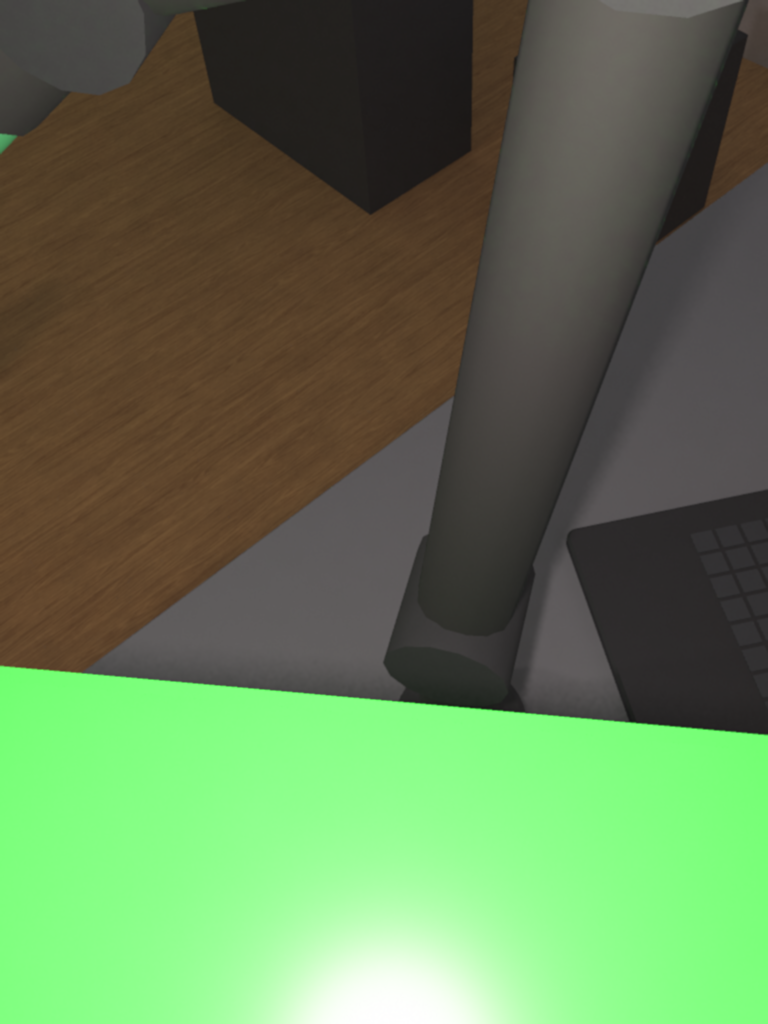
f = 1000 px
<question>Is it point (x=386, y=587) or point (x=461, y=776) that's closer to the camera?</question>
<answer>Point (x=461, y=776)</answer>
<question>Is it point (x=447, y=607) or point (x=109, y=647) that's closer to the camera?</question>
<answer>Point (x=447, y=607)</answer>
<question>Is it point (x=584, y=814) or point (x=53, y=88) that's closer to the camera?</question>
<answer>Point (x=584, y=814)</answer>
<question>Can you tell how far point (x=766, y=503) is from the camera?</question>
<answer>About 739 mm</answer>
<question>How far off is point (x=53, y=88) from point (x=447, y=607)?</question>
<answer>About 267 mm</answer>
